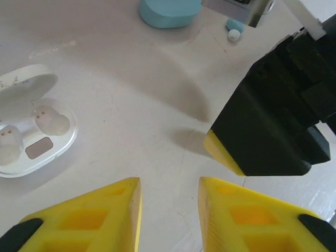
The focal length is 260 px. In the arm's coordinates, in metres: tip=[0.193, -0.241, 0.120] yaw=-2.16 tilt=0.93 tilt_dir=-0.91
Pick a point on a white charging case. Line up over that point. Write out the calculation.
White charging case: pixel (18, 127)
Going straight down, the gripper lands at: (113, 199)
Offset right in the image ≈ -0.067 m
Offset up in the image ≈ 0.041 m
Image right, in the arm's axes = (cos(yaw), sin(yaw)) = (cos(-2.16), sin(-2.16)) = (-0.556, -0.831)
Image up, in the arm's axes = (-sin(yaw), cos(yaw)) = (0.831, -0.556)
Move = offset right × image right + offset up × image up = -0.067 × (-0.556, -0.831) + 0.041 × (0.831, -0.556) = (0.071, 0.033) m
New position = tip + move = (0.193, -0.241) + (0.071, 0.033) = (0.264, -0.208) m
Distance to move = √(0.071² + 0.033²) = 0.078 m
Lined up to begin with (within 0.02 m)? 0.078 ≥ 0.02, so no
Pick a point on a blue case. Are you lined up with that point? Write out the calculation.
Blue case: pixel (170, 2)
Going straight down, the gripper lands at: (113, 199)
Offset right in the image ≈ 0.035 m
Offset up in the image ≈ 0.165 m
Image right, in the arm's axes = (cos(yaw), sin(yaw)) = (cos(-2.16), sin(-2.16)) = (-0.556, -0.831)
Image up, in the arm's axes = (-sin(yaw), cos(yaw)) = (0.831, -0.556)
Move = offset right × image right + offset up × image up = 0.035 × (-0.556, -0.831) + 0.165 × (0.831, -0.556) = (0.118, -0.121) m
New position = tip + move = (0.193, -0.241) + (0.118, -0.121) = (0.311, -0.362) m
Distance to move = √(0.118² + (-0.121)²) = 0.169 m
Lined up (within 0.02 m)? 0.169 ≥ 0.02, so no
